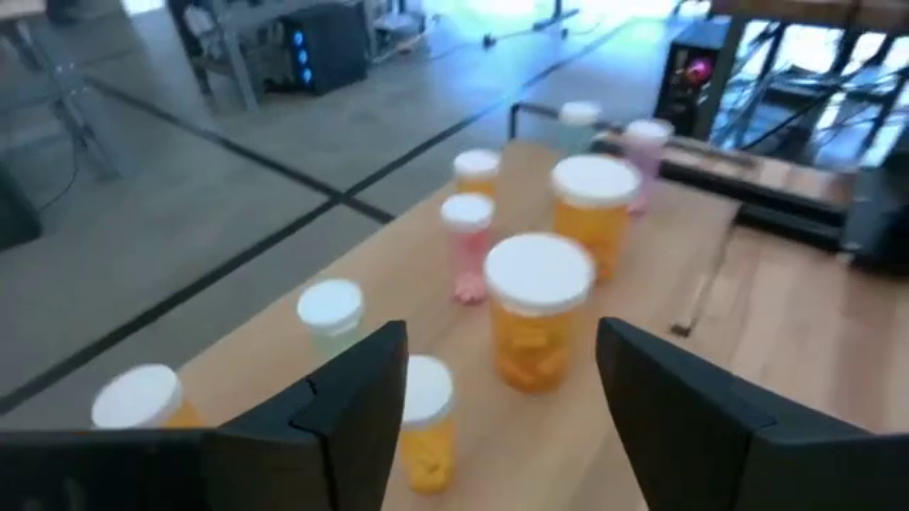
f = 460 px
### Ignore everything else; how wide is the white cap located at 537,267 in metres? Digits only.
0.046

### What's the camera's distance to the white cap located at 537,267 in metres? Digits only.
0.195

